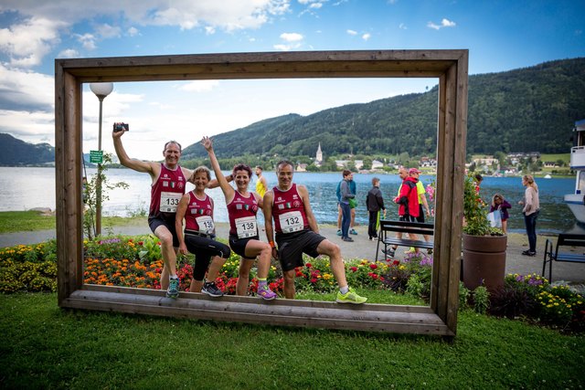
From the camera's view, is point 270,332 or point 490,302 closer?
point 270,332

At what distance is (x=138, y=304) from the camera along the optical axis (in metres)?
4.76

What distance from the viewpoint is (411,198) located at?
1009 cm

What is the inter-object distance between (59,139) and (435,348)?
5.47 meters

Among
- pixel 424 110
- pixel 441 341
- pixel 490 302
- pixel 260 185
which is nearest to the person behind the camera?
pixel 441 341

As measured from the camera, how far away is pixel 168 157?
16.4 ft

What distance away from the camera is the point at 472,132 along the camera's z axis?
71.9m

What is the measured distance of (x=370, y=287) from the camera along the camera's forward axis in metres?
6.35

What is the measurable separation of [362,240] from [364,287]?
214 inches

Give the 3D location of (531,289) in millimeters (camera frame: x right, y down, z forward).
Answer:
(3525, 1402, 5305)

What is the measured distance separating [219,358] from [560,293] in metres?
4.82

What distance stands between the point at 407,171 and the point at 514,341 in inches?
258

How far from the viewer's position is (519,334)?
4.49m

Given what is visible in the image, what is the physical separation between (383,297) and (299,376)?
258 cm

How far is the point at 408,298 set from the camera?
18.5ft

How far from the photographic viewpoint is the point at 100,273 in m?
6.43

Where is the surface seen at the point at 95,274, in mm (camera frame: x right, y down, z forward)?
(-3431, 1385, 6266)

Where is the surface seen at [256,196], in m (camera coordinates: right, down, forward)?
(-0.48, 0.02, 4.75)

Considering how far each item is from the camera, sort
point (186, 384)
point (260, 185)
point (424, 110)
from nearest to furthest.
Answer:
point (186, 384), point (260, 185), point (424, 110)

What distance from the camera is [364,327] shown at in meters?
4.32

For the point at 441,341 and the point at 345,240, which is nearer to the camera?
the point at 441,341

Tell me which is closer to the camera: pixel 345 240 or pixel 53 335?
pixel 53 335

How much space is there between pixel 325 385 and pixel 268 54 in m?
3.69
